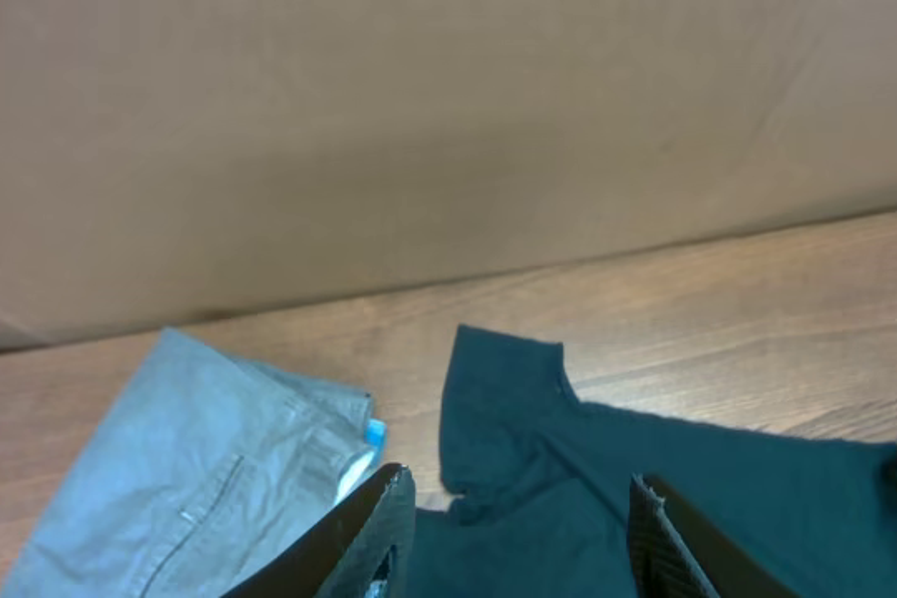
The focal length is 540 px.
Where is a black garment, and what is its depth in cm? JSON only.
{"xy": [544, 450], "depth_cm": 58.0}
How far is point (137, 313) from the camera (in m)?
0.613
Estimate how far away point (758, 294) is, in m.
0.697
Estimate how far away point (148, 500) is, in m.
0.466
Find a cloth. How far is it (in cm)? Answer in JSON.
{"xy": [226, 446], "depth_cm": 48.1}
